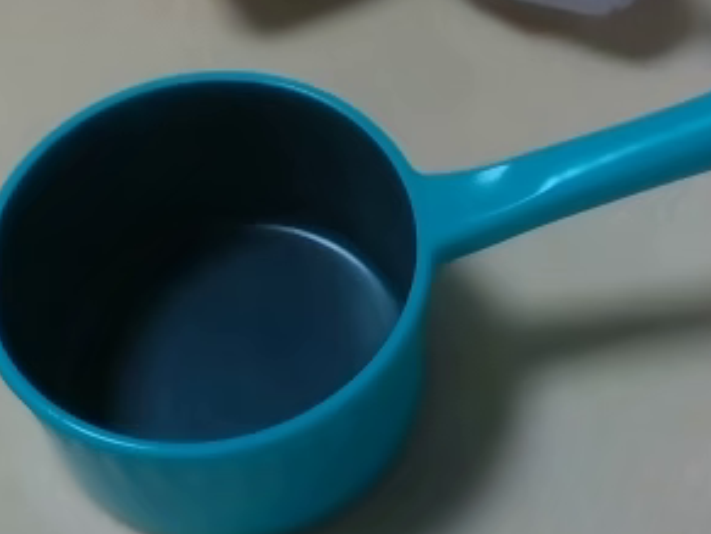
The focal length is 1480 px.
(1) how about the point at <641, 349>, is it farther than 96 centimetres from the camera
Yes or no?
Solution: No
(2) What's the 3D distance the teal pot near <203, 308> to the point at <273, 267>?
Solution: 2.2 centimetres
(3) In the actual world, the point at <281, 37> is how far from the point at <81, 8>?
Solution: 6.7 centimetres
(4) Check: the teal pot near <203, 308> nearer than 20 centimetres to camera? Yes or no?
Solution: No
(5) Which one's further back, the point at <81, 8> or the point at <273, 267>?
Solution: The point at <81, 8>
(6) How far does the point at <281, 37> lie from the point of view of this shot?
Solution: 47.4 centimetres
(7) Estimate the distance between the camera and the point at <568, 425>.
Solution: 38.6 centimetres
